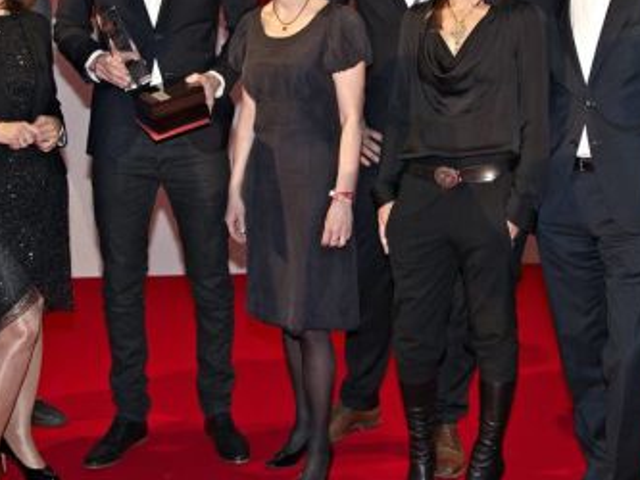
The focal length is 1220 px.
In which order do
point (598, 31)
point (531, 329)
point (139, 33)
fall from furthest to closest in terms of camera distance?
1. point (531, 329)
2. point (139, 33)
3. point (598, 31)

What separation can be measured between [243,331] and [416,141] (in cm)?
253

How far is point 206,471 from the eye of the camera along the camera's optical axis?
13.3 ft

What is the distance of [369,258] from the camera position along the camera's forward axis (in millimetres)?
4225

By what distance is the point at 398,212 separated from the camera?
351cm

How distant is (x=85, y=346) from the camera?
5536mm

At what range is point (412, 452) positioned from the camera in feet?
12.4

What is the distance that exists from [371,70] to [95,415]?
5.58 ft

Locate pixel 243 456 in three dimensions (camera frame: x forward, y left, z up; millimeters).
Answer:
(4099, 256, -717)

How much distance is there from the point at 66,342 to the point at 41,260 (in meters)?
2.12

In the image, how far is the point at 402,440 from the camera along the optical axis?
4.35 metres

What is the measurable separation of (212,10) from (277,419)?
1565 millimetres

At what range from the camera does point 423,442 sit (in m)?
3.74

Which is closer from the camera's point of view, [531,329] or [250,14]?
[250,14]

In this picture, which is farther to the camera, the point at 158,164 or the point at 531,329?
the point at 531,329

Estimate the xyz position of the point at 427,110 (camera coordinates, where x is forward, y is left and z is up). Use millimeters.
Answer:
(3436, -303, 366)

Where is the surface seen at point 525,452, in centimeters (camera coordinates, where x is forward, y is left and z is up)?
(426, -71, -73)

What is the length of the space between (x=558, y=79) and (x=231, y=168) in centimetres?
124

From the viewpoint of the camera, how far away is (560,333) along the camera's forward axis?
360 cm

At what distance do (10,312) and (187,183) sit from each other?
2.59 feet

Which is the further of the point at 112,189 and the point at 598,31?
the point at 112,189

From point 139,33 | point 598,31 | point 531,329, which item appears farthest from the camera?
point 531,329

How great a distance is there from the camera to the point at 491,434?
361 centimetres
